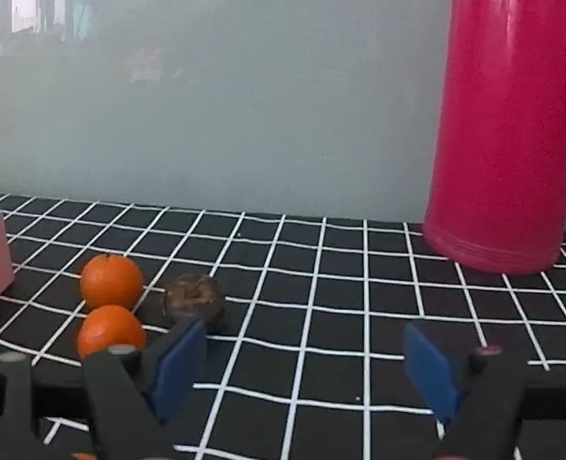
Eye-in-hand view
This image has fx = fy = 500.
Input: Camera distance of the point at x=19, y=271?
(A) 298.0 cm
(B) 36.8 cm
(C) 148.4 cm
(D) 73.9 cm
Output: B
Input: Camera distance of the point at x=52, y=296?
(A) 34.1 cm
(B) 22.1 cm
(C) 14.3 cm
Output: A
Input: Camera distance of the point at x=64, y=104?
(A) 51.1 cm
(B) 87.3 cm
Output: A
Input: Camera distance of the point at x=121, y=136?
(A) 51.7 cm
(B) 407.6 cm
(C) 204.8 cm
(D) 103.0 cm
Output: A
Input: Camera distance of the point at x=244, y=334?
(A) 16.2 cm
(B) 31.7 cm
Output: B
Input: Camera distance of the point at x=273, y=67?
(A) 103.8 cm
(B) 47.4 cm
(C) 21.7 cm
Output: B
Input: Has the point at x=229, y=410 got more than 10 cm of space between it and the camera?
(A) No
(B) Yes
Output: B
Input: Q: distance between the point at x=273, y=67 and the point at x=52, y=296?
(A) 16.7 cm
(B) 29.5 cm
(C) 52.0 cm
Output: B
